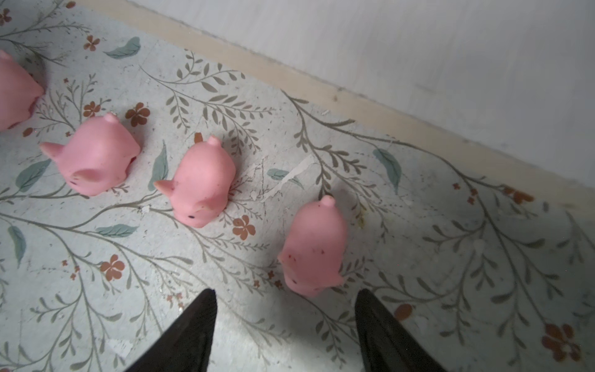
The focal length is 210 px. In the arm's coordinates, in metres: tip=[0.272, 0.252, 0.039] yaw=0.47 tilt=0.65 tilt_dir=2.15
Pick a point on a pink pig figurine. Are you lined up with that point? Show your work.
Pink pig figurine: pixel (310, 256)
Going straight down, the gripper lands at: (287, 288)
Gap right in the image: about 0.013 m
Gap up in the image: about 0.018 m
Image right, in the arm's axes = (cos(yaw), sin(yaw)) = (cos(0.47), sin(0.47)) = (0.892, 0.453)
Image up, in the arm's axes = (-sin(yaw), cos(yaw)) = (-0.453, 0.892)
Move = gap right * image right + gap up * image up = 0.013 * (0.892, 0.453) + 0.018 * (-0.453, 0.892) = (0.003, 0.022) m
Target = tip + move = (0.272, 0.252) + (0.003, 0.022) = (0.275, 0.274) m
Distance to move = sqrt(0.003^2 + 0.022^2) = 0.022 m
Lined up (within 0.02 m)? 0.022 >= 0.02, so no
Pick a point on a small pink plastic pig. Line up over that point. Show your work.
Small pink plastic pig: pixel (96, 157)
Going straight down, the gripper lands at: (287, 288)
Gap right in the image: about -0.107 m
Gap up in the image: about 0.068 m
Image right, in the arm's axes = (cos(yaw), sin(yaw)) = (cos(0.47), sin(0.47)) = (0.892, 0.453)
Image up, in the arm's axes = (-sin(yaw), cos(yaw)) = (-0.453, 0.892)
Move = gap right * image right + gap up * image up = -0.107 * (0.892, 0.453) + 0.068 * (-0.453, 0.892) = (-0.126, 0.012) m
Target = tip + move = (0.272, 0.252) + (-0.126, 0.012) = (0.146, 0.264) m
Distance to move = sqrt((-0.126)^2 + 0.012^2) = 0.127 m
Already lined up (within 0.02 m)? 0.127 >= 0.02, so no
